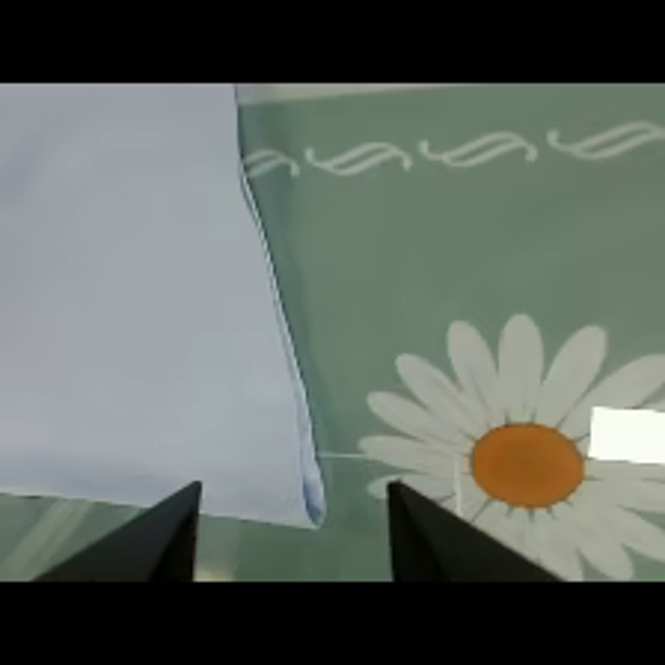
the point at (509,342) depth = 9.0 in
closer to camera (the point at (191,473) vs the point at (179,310)) = the point at (179,310)
the point at (399,241) range from camera = 8.7 in
farther one between the point at (123,390) and the point at (574,440) = the point at (123,390)
spatial distance the point at (399,241) to the point at (636,286) = 2.9 in
range to the point at (636,286) = 8.2 in
